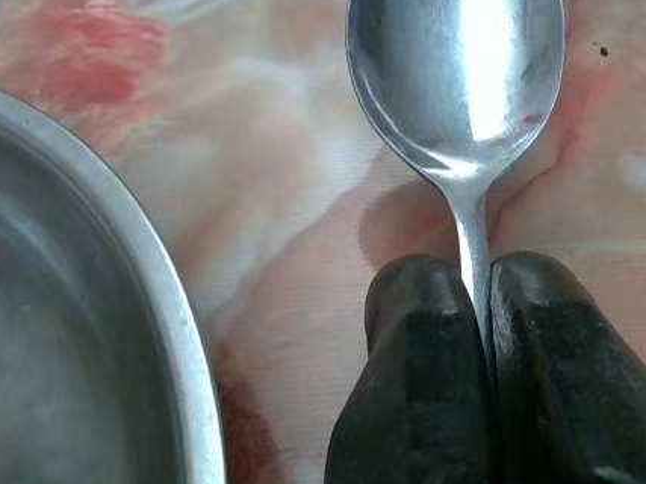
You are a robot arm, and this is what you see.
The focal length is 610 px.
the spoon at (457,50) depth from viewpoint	12 cm
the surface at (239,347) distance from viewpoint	12 cm
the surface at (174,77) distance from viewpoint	17 cm
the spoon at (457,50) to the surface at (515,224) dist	4 cm
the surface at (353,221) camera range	14 cm
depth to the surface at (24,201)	12 cm
